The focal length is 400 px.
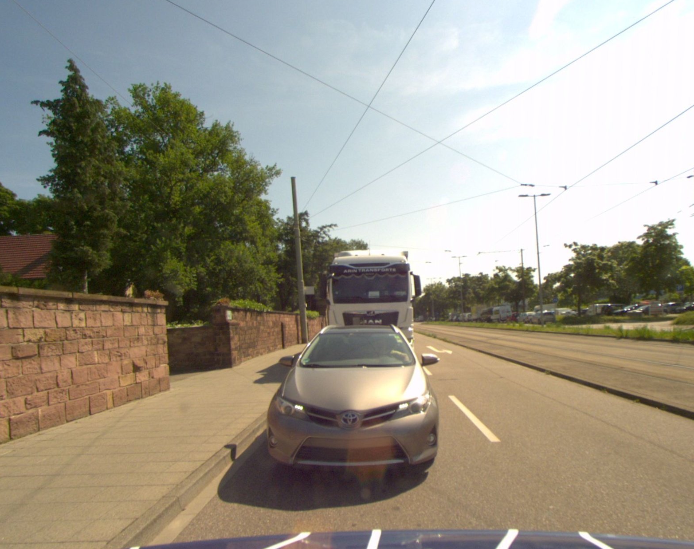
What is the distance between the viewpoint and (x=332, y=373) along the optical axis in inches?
226

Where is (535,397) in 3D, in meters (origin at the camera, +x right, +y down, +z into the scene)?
(3.87, 2.50, 7.70)

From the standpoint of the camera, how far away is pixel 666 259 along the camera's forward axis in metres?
37.3

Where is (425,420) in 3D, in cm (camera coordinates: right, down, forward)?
(76, 139, 367)

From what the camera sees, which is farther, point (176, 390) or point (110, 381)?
point (176, 390)

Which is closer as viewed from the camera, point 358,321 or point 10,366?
point 10,366

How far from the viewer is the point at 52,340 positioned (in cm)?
610

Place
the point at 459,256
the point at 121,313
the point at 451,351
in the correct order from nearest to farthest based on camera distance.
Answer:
1. the point at 121,313
2. the point at 451,351
3. the point at 459,256

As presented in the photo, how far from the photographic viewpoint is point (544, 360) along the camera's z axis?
1290cm

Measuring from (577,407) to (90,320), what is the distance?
8.45 metres

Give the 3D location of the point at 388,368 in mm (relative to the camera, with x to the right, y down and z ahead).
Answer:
(607, 1335, 5582)

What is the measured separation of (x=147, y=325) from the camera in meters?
8.51

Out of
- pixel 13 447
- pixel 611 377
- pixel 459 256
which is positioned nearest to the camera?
pixel 13 447

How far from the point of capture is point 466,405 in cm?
718

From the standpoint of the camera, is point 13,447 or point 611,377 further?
point 611,377

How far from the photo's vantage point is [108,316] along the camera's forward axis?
7387 mm

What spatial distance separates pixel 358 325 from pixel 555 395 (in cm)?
522

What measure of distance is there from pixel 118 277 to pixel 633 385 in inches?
1406

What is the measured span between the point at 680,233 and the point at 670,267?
4.07 metres

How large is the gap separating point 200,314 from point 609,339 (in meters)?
31.7

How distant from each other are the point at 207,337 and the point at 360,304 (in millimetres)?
5876

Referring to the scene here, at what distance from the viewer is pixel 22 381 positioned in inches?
217

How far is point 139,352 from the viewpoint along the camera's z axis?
8.17 metres
